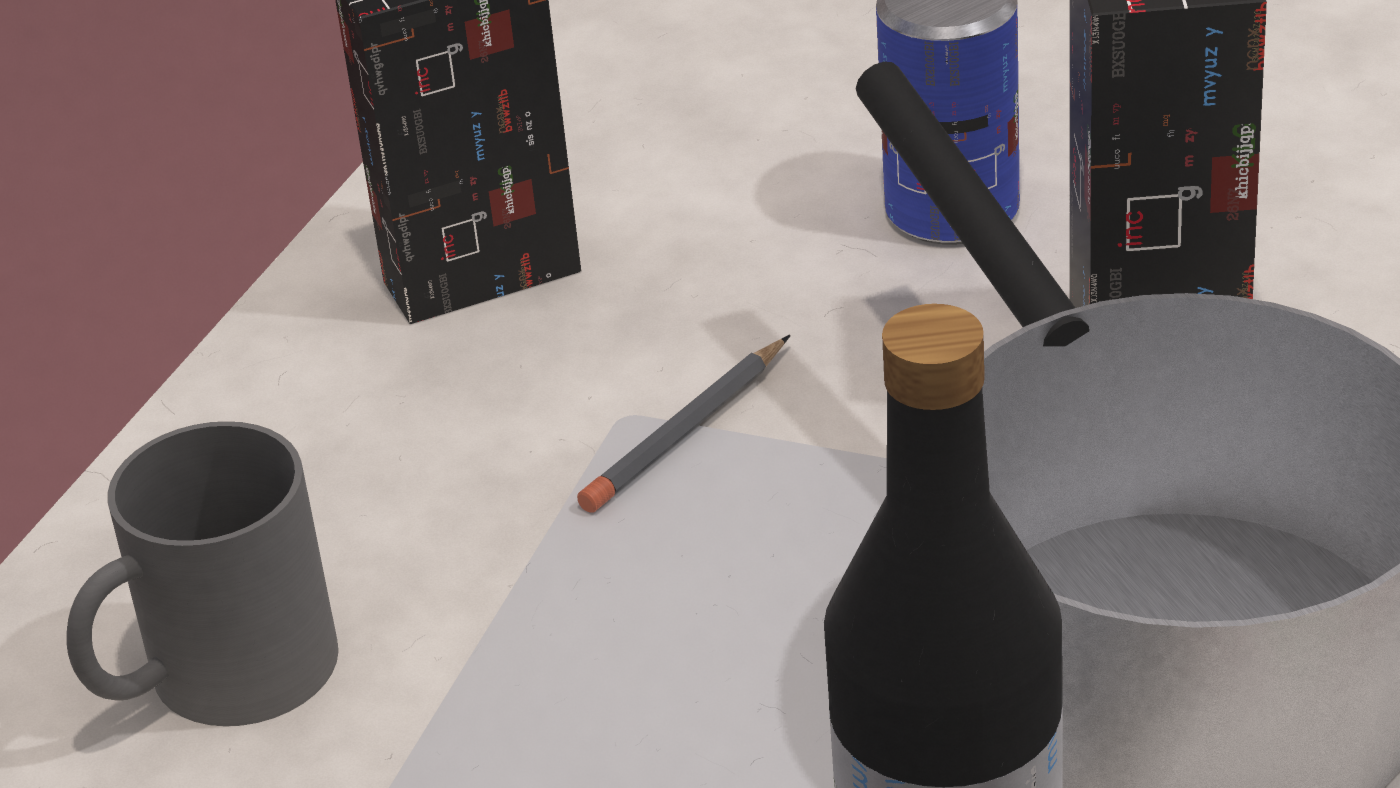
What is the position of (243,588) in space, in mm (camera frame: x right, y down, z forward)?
(-180, 77, 1174)

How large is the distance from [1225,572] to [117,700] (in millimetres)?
455

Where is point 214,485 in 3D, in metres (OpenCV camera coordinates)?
(-0.201, 0.038, 1.233)

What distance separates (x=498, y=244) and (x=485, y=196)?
2.9 centimetres

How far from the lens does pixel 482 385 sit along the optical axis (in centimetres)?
138.5

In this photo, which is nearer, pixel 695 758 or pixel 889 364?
pixel 889 364

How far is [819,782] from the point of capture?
3.810 feet

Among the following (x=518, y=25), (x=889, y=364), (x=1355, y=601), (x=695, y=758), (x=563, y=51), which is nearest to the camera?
(x=889, y=364)

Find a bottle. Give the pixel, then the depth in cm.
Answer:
[942, 595], 91.5 cm

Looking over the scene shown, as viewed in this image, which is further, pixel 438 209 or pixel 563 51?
pixel 563 51

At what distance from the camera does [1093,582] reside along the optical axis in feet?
4.053

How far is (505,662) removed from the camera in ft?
4.034

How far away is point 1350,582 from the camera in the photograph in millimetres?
1224

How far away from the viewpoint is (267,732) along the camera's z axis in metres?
1.210

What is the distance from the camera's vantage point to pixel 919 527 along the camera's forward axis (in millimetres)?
910

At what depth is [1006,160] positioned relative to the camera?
142.6 cm

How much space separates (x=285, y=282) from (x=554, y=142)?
16.1 centimetres

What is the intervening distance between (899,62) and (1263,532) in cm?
29.2

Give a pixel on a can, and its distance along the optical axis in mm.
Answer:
(960,93), 1389 mm
